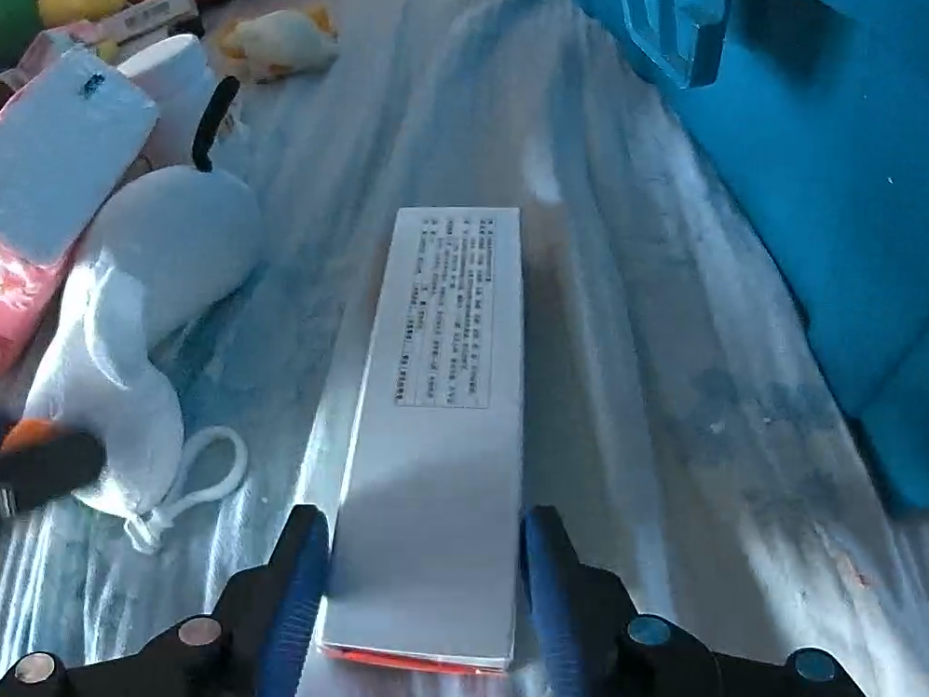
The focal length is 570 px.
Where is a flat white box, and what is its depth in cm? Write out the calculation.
Pixel: (437, 406)
Edges: (353, 430), (521, 442)
Size in the image = √((521 - 353)² + (442 - 430)²) = 168 px
Actual size ≈ 3.8 cm
Distance from the camera = focal length · actual size / size in the image = 570 · 3.8 / 168 = 12.9 cm
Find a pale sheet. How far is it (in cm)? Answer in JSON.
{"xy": [670, 481], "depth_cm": 13.4}
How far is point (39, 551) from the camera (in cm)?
15.3
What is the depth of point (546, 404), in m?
0.152
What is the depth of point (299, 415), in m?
0.165
